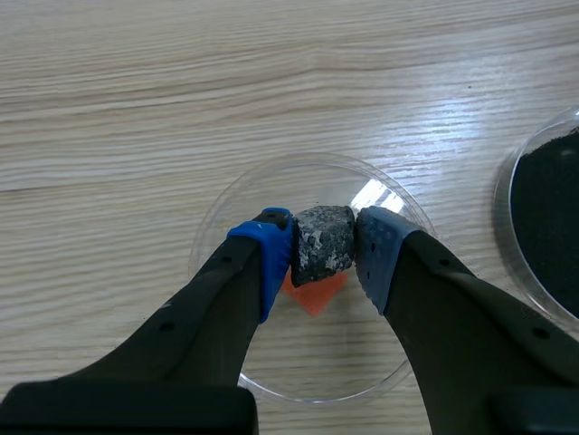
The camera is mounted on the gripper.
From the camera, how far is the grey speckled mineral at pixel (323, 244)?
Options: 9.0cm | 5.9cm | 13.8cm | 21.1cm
13.8cm
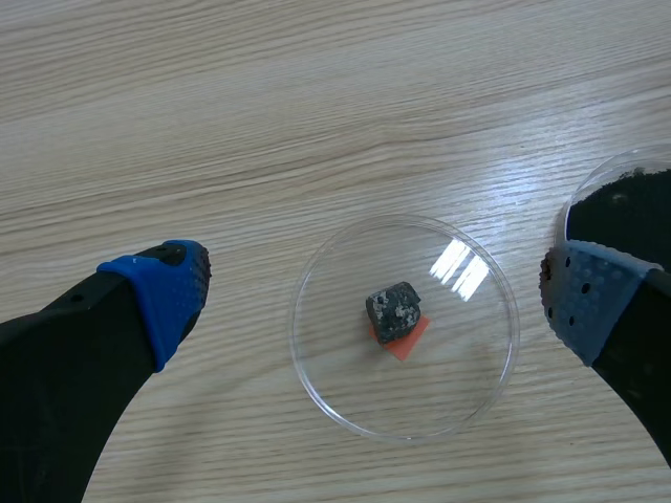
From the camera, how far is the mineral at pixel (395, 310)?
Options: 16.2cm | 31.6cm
16.2cm
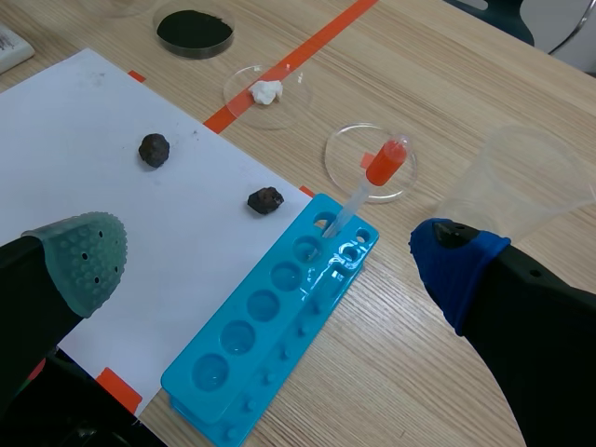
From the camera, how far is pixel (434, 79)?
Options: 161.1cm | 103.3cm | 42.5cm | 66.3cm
42.5cm
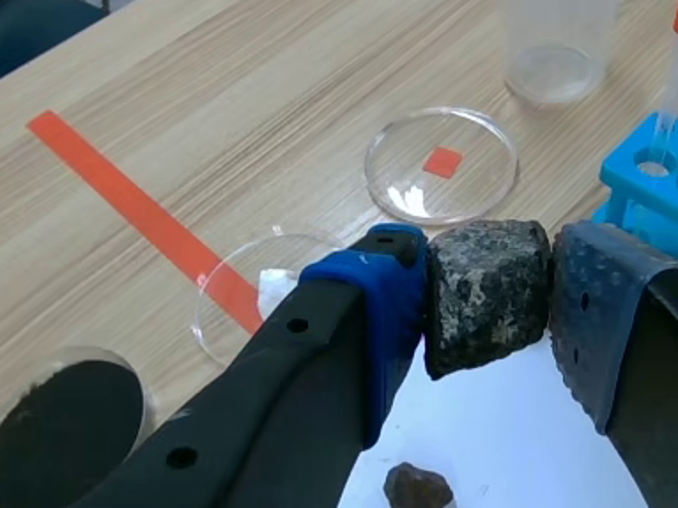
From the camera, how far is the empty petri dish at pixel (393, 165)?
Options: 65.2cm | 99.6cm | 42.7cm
42.7cm
